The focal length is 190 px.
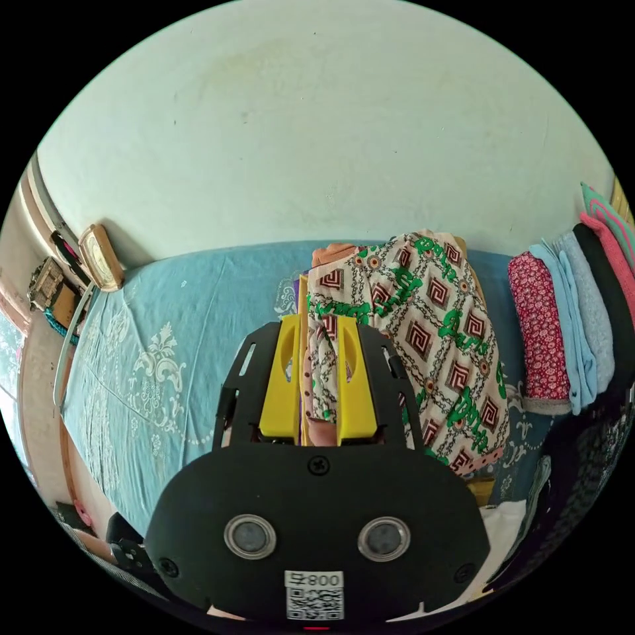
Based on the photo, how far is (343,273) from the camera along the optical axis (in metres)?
0.306

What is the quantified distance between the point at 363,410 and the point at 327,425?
0.162m

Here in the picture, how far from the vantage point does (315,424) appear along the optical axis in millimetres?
207

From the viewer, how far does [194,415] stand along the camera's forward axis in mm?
343

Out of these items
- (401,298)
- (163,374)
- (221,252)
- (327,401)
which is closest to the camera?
(327,401)

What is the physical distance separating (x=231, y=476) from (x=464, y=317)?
0.355m

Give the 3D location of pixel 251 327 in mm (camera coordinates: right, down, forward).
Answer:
(-152, 7, 417)

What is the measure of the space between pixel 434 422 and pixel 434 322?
0.153 m

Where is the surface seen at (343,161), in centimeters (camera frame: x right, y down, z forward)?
(6.2, -37.6, 33.0)

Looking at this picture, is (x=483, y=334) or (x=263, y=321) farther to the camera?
(x=263, y=321)

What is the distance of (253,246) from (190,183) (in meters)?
0.293

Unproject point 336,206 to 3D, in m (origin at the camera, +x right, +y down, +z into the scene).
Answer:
(0.052, -0.317, 0.437)

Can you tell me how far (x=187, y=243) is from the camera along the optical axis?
1.952ft

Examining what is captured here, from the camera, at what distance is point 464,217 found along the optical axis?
1.225 ft

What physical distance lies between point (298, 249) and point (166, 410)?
22.78 inches

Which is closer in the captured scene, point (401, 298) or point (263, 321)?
point (401, 298)

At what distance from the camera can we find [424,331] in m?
0.259

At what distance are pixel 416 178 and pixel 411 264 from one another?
25.8 centimetres

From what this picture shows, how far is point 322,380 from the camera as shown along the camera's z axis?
0.230m

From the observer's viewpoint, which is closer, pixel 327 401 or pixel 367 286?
pixel 327 401

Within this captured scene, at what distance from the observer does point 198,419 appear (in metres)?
0.337

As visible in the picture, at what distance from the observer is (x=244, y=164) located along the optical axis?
0.344 m

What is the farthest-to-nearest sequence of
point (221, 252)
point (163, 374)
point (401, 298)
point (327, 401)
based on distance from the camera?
point (221, 252)
point (163, 374)
point (401, 298)
point (327, 401)
